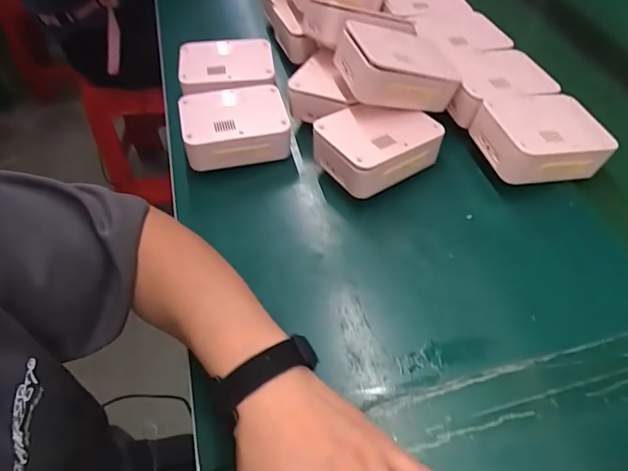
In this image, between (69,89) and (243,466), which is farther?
(69,89)

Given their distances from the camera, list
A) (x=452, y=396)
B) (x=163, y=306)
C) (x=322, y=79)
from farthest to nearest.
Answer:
1. (x=322, y=79)
2. (x=452, y=396)
3. (x=163, y=306)

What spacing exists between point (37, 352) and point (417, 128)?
0.424 meters

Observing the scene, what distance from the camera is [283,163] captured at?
0.575m

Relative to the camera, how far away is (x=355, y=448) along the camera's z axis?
27.8 cm

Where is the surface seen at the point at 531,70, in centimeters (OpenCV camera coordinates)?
(26.9, -20.4, 56.4)

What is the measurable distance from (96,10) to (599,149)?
3.245 ft

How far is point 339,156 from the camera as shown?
1.617ft

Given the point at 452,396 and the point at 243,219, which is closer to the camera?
the point at 452,396

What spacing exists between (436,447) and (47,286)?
0.317 m

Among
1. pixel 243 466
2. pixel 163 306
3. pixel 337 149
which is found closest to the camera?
pixel 243 466

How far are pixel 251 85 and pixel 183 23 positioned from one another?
0.552 meters

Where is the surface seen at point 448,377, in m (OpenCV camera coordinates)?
(0.117, 0.124, 0.396)

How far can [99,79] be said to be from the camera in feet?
3.612

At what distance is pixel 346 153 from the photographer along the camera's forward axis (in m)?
0.479

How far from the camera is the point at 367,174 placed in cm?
48.0

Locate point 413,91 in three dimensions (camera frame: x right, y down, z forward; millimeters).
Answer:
(112, -163, 513)

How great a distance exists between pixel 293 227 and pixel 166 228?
0.170 metres

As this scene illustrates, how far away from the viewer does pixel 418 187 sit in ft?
1.696

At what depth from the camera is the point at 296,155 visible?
0.582 meters

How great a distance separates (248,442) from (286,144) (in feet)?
1.197

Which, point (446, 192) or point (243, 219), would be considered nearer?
point (446, 192)

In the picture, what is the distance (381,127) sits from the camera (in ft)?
1.704
